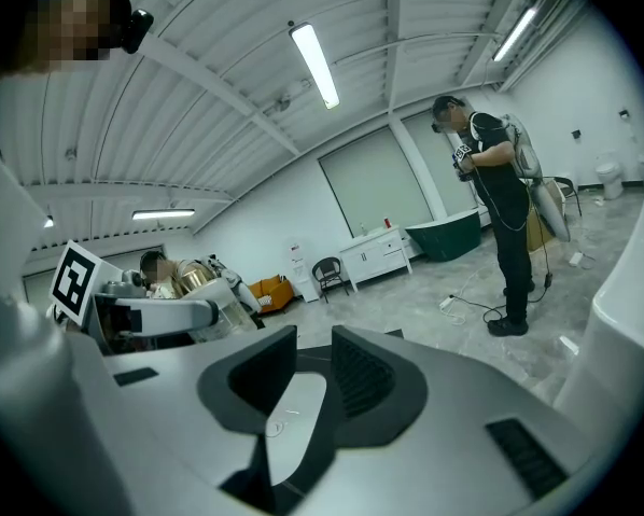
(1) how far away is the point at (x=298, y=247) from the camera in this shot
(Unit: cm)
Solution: Roughly 313.0 centimetres.
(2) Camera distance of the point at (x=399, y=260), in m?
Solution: Roughly 2.498 metres.
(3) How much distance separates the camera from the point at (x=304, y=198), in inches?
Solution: Roughly 127.7 inches.
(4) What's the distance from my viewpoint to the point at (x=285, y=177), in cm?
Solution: Roughly 322.1 centimetres.
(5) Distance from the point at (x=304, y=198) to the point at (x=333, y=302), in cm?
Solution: Roughly 213.5 centimetres.
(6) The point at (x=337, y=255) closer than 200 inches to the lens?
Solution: Yes.
